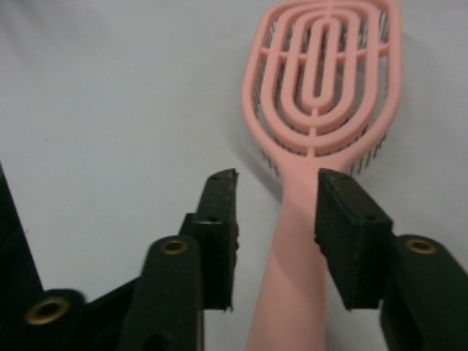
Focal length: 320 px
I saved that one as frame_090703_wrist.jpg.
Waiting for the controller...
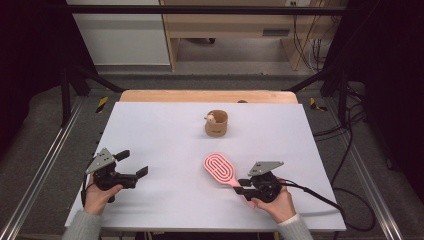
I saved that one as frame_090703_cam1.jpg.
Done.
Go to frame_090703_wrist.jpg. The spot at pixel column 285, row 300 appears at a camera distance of 84 mm.
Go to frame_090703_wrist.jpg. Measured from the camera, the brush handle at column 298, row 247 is 93 mm away.
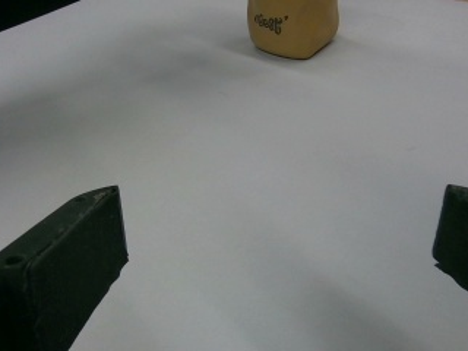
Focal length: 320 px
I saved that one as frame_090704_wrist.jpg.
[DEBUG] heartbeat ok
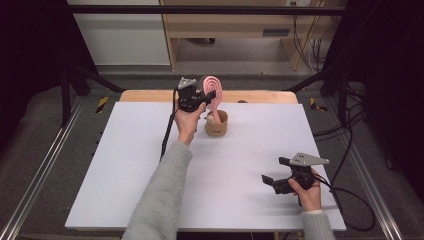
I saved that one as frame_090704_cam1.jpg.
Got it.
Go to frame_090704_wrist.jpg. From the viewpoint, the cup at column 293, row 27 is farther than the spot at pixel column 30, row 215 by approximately 48 mm.
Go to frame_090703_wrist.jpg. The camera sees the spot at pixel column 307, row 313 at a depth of 83 mm.
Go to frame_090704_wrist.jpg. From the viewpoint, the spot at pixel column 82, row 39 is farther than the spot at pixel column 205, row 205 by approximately 238 mm.
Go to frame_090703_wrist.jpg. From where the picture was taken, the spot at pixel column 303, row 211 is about 103 mm away.
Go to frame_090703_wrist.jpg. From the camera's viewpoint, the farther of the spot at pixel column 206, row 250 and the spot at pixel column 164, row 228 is the spot at pixel column 164, row 228.
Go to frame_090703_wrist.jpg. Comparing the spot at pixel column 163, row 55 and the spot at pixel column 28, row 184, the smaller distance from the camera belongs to the spot at pixel column 28, row 184.
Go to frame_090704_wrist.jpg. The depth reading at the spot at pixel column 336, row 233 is 160 mm.
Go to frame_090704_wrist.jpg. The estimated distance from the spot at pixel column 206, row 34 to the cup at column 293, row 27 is 134 mm.
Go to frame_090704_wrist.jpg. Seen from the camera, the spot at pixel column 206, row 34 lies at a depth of 364 mm.
